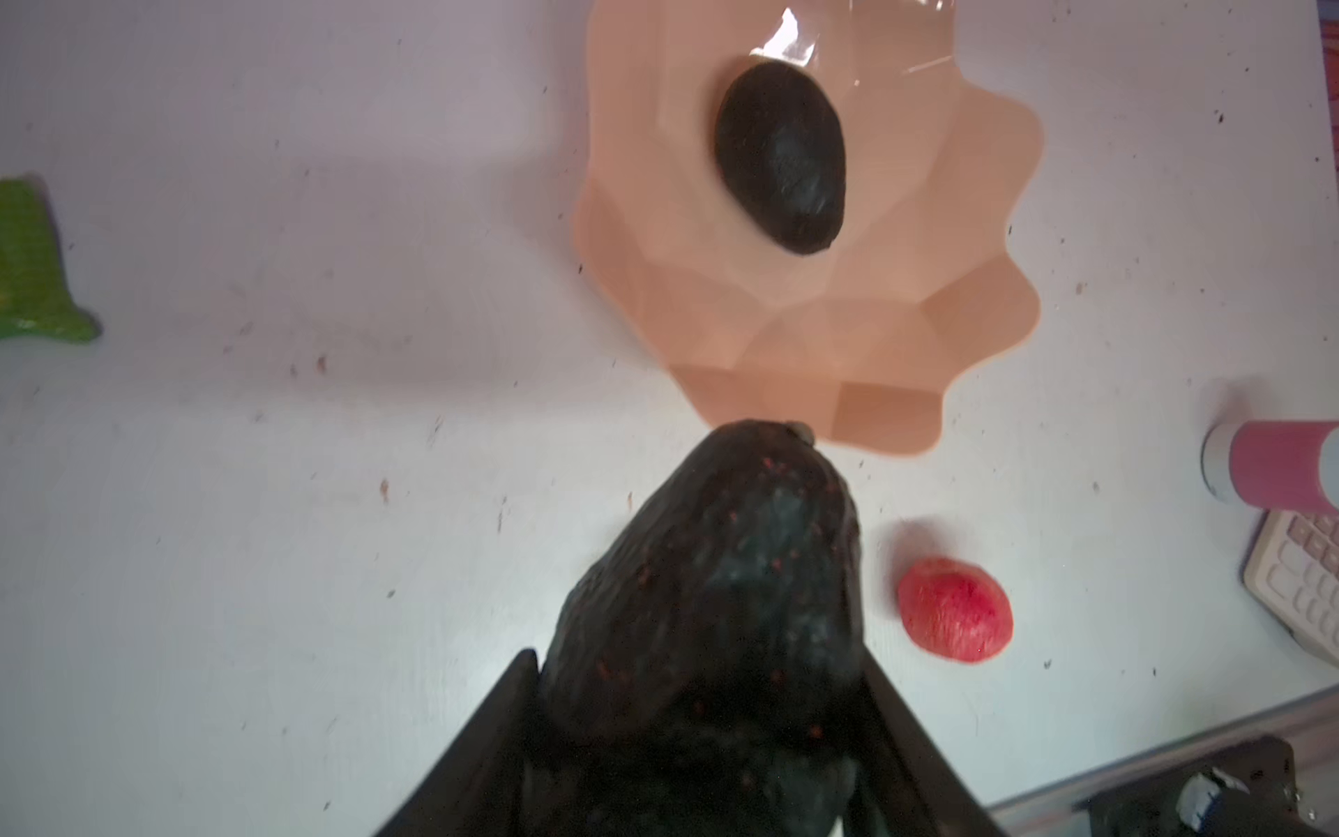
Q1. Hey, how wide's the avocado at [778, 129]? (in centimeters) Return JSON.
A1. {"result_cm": 6.7}

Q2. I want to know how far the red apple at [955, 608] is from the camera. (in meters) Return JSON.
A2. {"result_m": 0.254}

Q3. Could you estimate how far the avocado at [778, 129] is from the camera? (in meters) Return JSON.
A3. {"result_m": 0.233}

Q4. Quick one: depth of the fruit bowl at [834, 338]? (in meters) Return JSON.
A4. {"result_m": 0.282}

